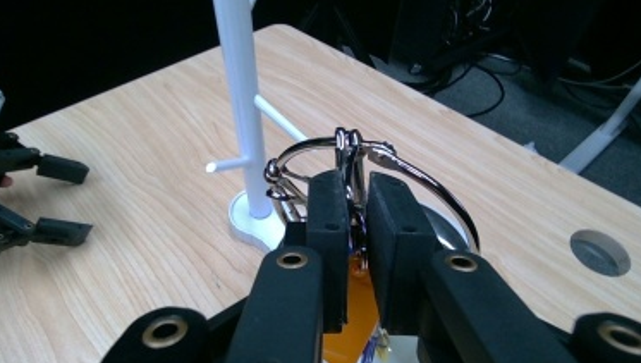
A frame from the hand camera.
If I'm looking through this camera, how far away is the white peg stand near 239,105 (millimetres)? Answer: The white peg stand near 239,105 sits about 252 millimetres away.
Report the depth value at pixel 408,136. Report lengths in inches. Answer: Looks like 17.2 inches.
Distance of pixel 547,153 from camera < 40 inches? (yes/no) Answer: no
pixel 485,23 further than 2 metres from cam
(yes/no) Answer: no
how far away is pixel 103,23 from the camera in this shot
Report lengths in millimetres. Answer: Estimated at 848 millimetres.
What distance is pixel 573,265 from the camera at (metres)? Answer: About 0.323 metres from the camera.
